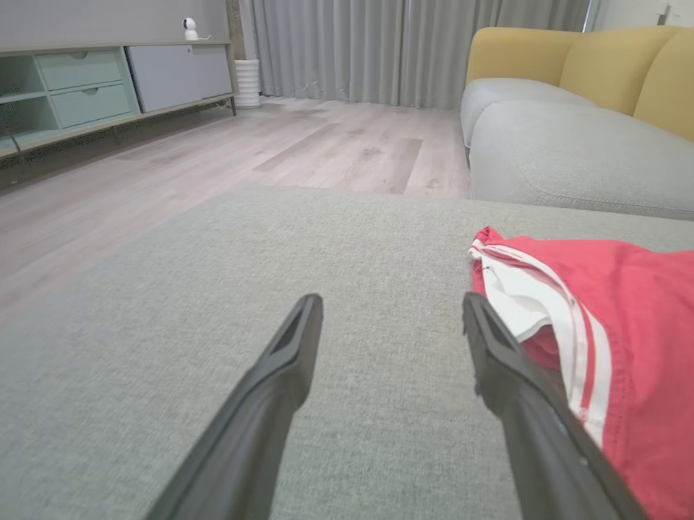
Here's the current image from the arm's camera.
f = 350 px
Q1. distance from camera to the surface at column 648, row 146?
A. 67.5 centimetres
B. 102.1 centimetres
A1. A

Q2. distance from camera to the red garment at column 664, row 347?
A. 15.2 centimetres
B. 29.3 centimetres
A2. A

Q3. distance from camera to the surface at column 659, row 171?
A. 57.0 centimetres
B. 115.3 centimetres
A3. A

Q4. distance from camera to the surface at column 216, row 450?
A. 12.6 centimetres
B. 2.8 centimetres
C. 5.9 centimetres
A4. C

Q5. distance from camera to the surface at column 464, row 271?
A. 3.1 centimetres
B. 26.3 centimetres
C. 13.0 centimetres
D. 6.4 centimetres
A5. B

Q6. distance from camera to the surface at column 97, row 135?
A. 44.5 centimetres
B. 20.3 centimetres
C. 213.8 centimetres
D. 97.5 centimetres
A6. C

